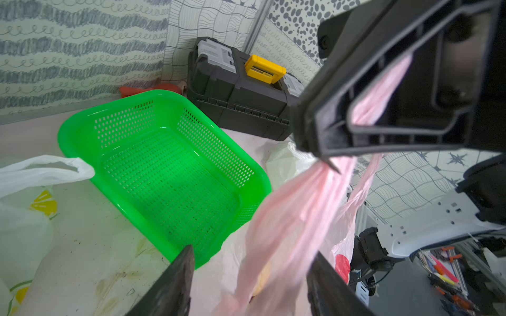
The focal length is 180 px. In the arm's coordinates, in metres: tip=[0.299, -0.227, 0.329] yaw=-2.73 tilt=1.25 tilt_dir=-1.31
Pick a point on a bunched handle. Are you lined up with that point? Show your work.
Bunched handle: pixel (309, 197)
Going straight down, the gripper lands at: (249, 254)
Error right in the image ≈ 0.003 m
Error up in the image ≈ 0.007 m
Image right, in the arm's axes = (cos(yaw), sin(yaw)) = (cos(-2.73), sin(-2.73)) = (-0.916, -0.400)
Image up, in the arm's axes = (-sin(yaw), cos(yaw)) = (0.400, -0.916)
Move = error right × image right + error up × image up = 0.003 × (-0.916, -0.400) + 0.007 × (0.400, -0.916) = (0.000, -0.008) m
Goal = tip + move = (0.299, -0.227) + (0.000, -0.008) = (0.299, -0.235) m
Distance to move = √(0.000² + (-0.008)²) = 0.008 m
Lined up (within 0.02 m)? 0.008 < 0.02, so yes
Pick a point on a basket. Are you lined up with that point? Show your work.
Basket: pixel (117, 104)
Going straight down, the gripper lands at: (249, 254)
Error right in the image ≈ -0.203 m
Error up in the image ≈ 0.289 m
Image right, in the arm's axes = (cos(yaw), sin(yaw)) = (cos(-2.73), sin(-2.73)) = (-0.916, -0.400)
Image up, in the arm's axes = (-sin(yaw), cos(yaw)) = (0.400, -0.916)
Move = error right × image right + error up × image up = -0.203 × (-0.916, -0.400) + 0.289 × (0.400, -0.916) = (0.302, -0.184) m
Goal = tip + move = (0.299, -0.227) + (0.302, -0.184) = (0.601, -0.411) m
Distance to move = √(0.302² + (-0.184)²) = 0.354 m
Lined up (within 0.02 m)? 0.354 ≥ 0.02, so no
